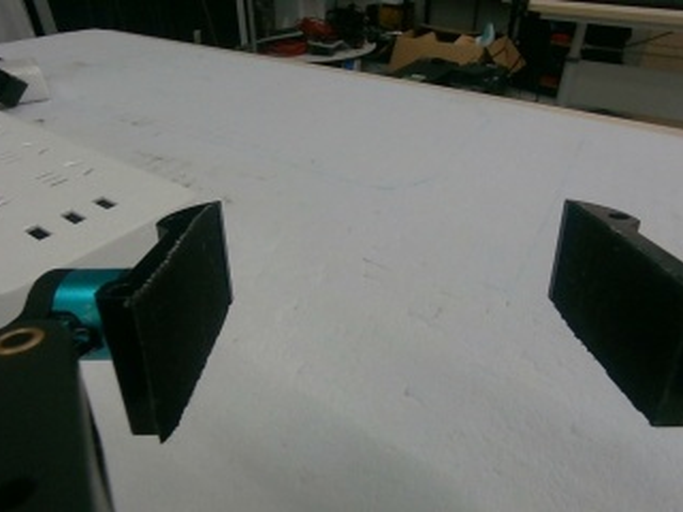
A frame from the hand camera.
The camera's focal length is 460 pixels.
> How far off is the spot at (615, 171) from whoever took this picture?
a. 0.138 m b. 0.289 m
b.
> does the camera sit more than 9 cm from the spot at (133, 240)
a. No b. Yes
b.
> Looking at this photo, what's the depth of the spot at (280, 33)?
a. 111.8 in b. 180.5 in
a.
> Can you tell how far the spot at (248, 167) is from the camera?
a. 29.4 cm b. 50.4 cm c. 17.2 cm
a.
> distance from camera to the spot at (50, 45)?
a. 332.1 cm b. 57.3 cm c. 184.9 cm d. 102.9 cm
b.
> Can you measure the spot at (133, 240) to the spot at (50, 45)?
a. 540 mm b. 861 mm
a.
